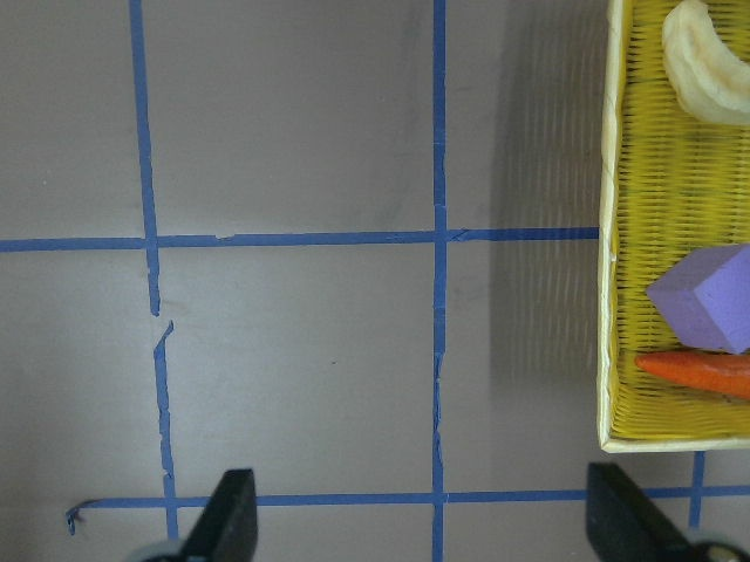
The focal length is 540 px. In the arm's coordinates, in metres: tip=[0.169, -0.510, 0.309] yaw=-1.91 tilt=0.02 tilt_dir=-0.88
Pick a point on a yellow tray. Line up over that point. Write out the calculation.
Yellow tray: pixel (675, 175)
Going straight down, the gripper lands at: (390, 319)
Offset right in the image ≈ 0.236 m
Offset up in the image ≈ 0.116 m
Image right, in the arm's axes = (cos(yaw), sin(yaw)) = (cos(-1.91), sin(-1.91)) = (-0.333, -0.943)
Image up, in the arm's axes = (-sin(yaw), cos(yaw)) = (0.943, -0.333)
Move = offset right × image right + offset up × image up = 0.236 × (-0.333, -0.943) + 0.116 × (0.943, -0.333) = (0.031, -0.261) m
Goal = tip + move = (0.169, -0.510) + (0.031, -0.261) = (0.200, -0.771) m
Length of the move = √(0.031² + (-0.261)²) = 0.263 m
Already lined up (within 0.02 m)? 0.263 ≥ 0.02, so no
